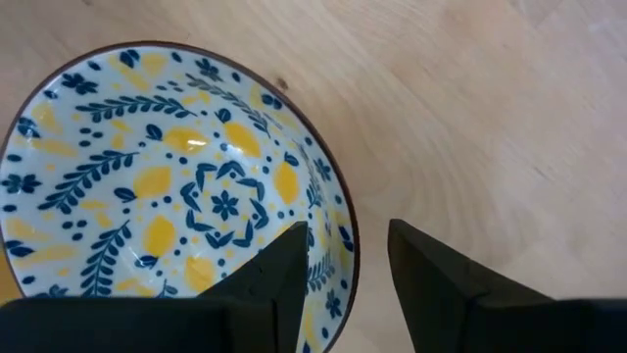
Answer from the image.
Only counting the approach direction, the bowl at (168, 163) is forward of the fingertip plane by 4.0 centimeters.
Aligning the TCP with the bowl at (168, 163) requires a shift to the left.
